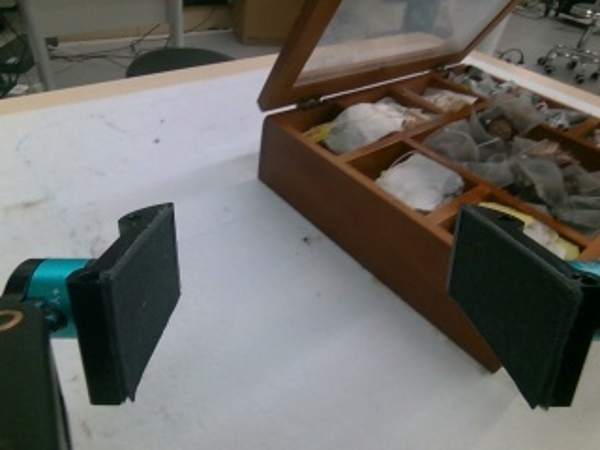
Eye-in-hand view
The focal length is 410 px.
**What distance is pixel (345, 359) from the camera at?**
About 20.0 centimetres

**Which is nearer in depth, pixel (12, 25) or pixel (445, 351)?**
Pixel (445, 351)

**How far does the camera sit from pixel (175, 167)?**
About 30.0 centimetres

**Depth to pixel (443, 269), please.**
About 20.5 centimetres

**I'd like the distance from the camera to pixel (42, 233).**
About 23.0 centimetres

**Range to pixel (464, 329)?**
About 20.9 centimetres

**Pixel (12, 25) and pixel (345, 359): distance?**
About 286.8 centimetres

